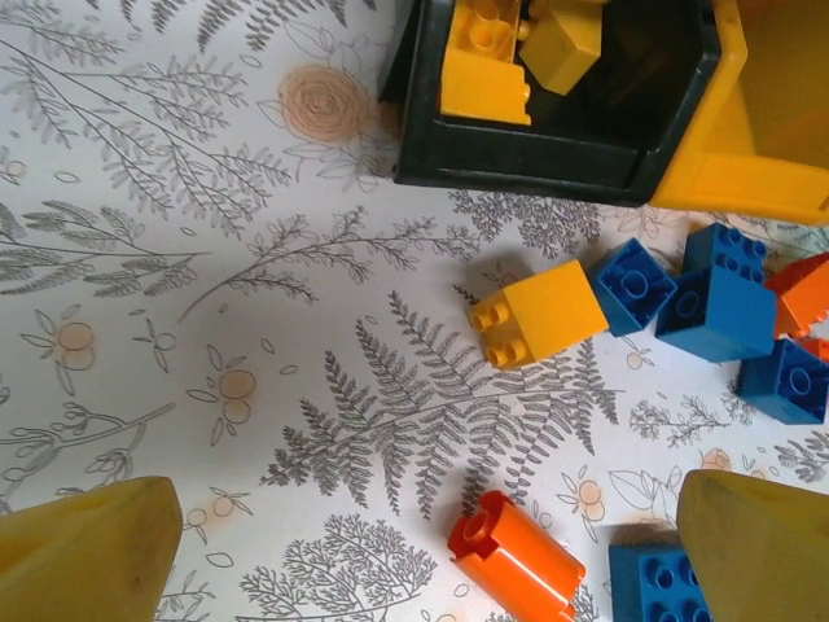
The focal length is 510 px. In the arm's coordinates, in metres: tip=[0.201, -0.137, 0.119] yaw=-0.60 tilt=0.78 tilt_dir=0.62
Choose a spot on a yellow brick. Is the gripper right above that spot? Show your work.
Yellow brick: pixel (548, 311)
Going straight down, the gripper lands at: (337, 473)
Gap right in the picture ≈ 0.076 m
Gap up in the picture ≈ 0.061 m
Picture right, in the arm's axes = (cos(yaw), sin(yaw)) = (cos(-0.60), sin(-0.60)) = (0.825, -0.565)
Picture up, in the arm's axes = (-sin(yaw), cos(yaw)) = (0.565, 0.825)
Move = gap right × picture right + gap up × picture up = 0.076 × (0.825, -0.565) + 0.061 × (0.565, 0.825) = (0.097, 0.007) m
Target = tip + move = (0.201, -0.137) + (0.097, 0.007) = (0.298, -0.130) m
Distance to move = √(0.097² + 0.007²) = 0.097 m
Lined up (within 0.02 m)? 0.097 ≥ 0.02, so no
